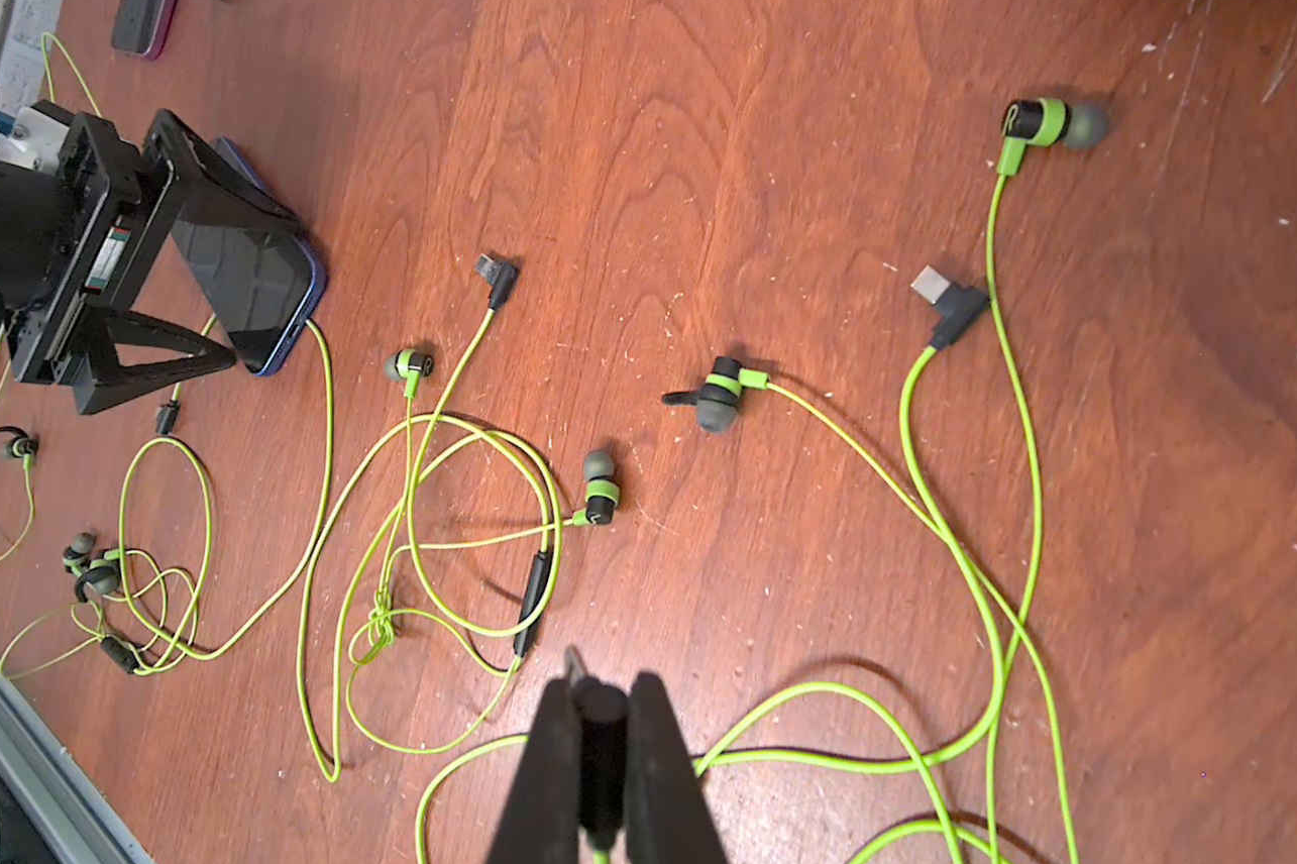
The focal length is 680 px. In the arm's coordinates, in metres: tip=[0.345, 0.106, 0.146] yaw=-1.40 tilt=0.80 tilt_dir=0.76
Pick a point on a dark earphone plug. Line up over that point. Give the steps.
Dark earphone plug: at (602, 744)
Where the gripper would land: (611, 719)
Gap right in the picture ≈ 0.007 m
Gap up in the picture ≈ 0.003 m
Picture right, in the arm's axes = (cos(yaw), sin(yaw)) = (cos(-1.40), sin(-1.40)) = (0.170, -0.985)
Picture up, in the arm's axes = (-sin(yaw), cos(yaw)) = (0.985, 0.170)
Move = gap right × picture right + gap up × picture up = 0.007 × (0.170, -0.985) + 0.003 × (0.985, 0.170) = (0.004, -0.006) m
Goal = tip + move = (0.345, 0.106) + (0.004, -0.006) = (0.349, 0.100) m
Distance to move = √(0.004² + (-0.006)²) = 0.007 m
Already lined up (within 0.02 m)? 0.007 < 0.02, so yes
